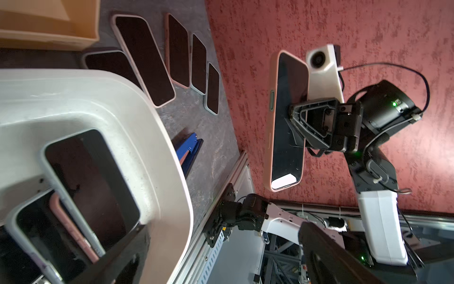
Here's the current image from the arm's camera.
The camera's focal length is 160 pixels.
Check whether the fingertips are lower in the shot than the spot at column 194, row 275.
No

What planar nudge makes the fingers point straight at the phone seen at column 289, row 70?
Right: 0.074 metres, then up: 0.073 metres

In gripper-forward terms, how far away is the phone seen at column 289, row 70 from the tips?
0.136 metres

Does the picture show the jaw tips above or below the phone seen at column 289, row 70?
Below

